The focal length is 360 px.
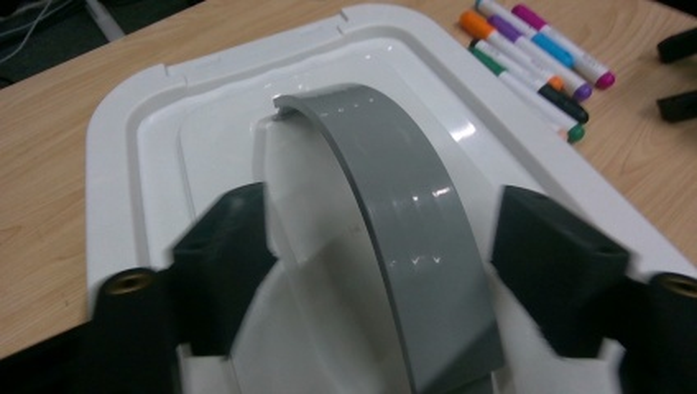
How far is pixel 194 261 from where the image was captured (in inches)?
2.58

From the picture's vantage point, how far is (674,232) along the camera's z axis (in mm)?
252

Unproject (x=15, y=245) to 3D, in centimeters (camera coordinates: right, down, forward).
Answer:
(-26.0, 3.8, 27.6)

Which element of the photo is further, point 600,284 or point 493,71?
point 493,71

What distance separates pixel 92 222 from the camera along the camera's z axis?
0.21 meters

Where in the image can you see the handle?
(403, 189)

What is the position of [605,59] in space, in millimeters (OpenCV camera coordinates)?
(253, -136, 348)

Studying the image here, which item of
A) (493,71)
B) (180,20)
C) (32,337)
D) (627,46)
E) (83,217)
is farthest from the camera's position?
(180,20)

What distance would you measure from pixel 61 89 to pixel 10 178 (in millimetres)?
114

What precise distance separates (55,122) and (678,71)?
0.60 metres

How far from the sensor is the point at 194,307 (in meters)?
0.07

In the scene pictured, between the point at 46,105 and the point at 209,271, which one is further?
the point at 46,105

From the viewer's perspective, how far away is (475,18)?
0.37 m

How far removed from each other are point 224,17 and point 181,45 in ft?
0.21

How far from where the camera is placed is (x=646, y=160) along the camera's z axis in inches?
11.23

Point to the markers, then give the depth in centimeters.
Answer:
(533, 50), 34.2 centimeters

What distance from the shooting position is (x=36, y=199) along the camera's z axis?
299mm

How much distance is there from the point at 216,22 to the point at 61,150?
0.22 metres

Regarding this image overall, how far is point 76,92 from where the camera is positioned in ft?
1.21
